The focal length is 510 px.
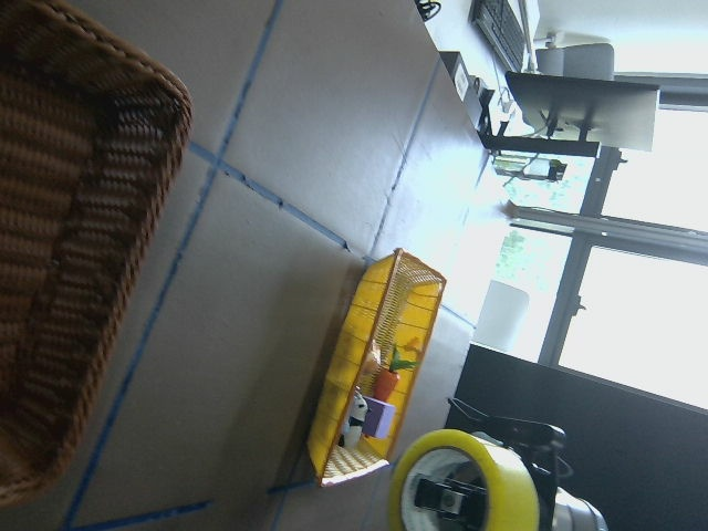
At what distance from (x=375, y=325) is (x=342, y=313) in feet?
0.23

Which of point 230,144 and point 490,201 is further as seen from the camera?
point 490,201

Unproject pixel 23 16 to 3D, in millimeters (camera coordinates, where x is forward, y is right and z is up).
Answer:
(313, -203, 155)

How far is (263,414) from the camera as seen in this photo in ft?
2.38

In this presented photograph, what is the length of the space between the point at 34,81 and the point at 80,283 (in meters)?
0.15

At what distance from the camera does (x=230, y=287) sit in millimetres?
606

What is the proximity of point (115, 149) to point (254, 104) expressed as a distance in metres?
0.20

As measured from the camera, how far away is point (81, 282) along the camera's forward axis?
0.41 metres

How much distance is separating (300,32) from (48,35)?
334 mm

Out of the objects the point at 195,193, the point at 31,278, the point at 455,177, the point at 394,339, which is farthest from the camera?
the point at 455,177

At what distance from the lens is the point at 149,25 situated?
44.2cm

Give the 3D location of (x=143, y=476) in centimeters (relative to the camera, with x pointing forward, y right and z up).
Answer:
(55.5, -22.8, -22.5)

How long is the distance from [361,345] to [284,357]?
140mm

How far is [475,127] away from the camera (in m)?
1.19

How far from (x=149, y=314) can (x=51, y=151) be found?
0.611 feet

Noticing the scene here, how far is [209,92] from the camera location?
0.51m

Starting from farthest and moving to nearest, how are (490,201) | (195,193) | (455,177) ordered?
(490,201) → (455,177) → (195,193)

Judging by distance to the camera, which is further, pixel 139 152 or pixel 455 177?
pixel 455 177

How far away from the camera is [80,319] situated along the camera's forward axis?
404 millimetres

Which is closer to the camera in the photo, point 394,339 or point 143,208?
point 143,208

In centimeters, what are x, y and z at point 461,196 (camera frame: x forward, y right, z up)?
(122.4, 25.5, 17.2)

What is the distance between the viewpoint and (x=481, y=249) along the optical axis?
1471 mm

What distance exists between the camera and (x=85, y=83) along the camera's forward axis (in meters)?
0.39
